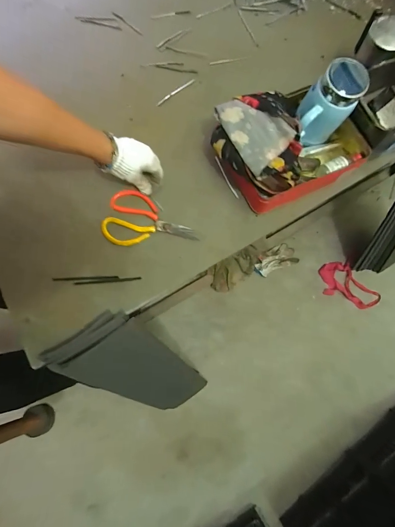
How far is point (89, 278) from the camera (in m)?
0.52
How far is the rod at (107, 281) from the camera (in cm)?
52.6
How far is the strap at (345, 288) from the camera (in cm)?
106.9
